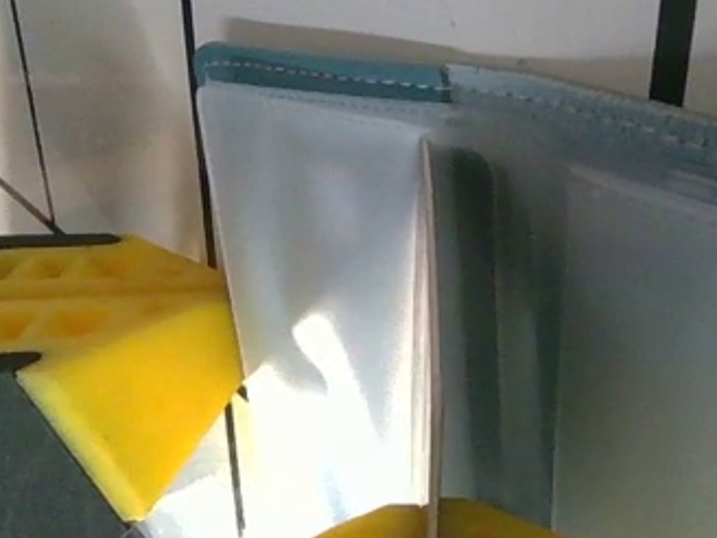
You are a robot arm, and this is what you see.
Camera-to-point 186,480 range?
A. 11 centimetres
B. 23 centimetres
B.

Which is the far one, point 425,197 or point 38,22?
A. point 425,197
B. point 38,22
B.

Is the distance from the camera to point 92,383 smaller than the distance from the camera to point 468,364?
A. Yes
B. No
B.

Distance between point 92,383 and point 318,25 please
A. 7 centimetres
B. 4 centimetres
A.

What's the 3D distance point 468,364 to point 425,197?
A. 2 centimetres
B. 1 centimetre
A.

